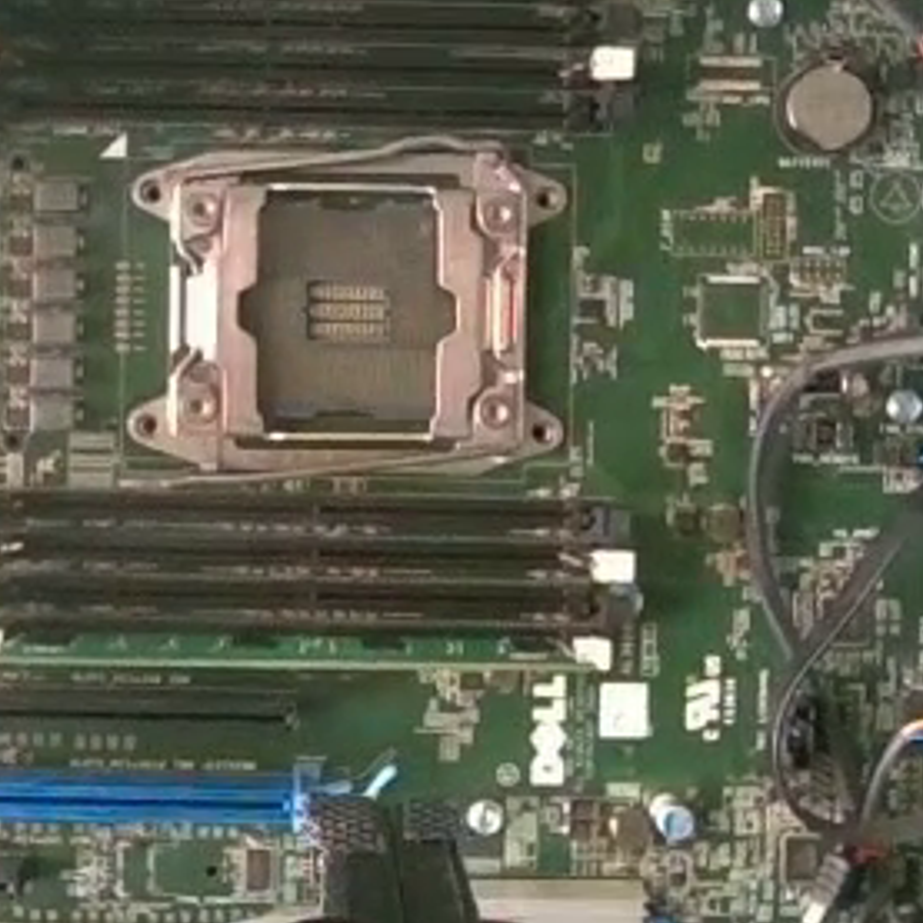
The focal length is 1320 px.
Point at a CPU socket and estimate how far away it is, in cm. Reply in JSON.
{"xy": [348, 291], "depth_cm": 31.7}
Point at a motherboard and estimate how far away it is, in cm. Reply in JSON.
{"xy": [261, 334], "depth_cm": 31.7}
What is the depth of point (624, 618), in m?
0.307
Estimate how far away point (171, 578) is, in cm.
31.7
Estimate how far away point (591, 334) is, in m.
0.320
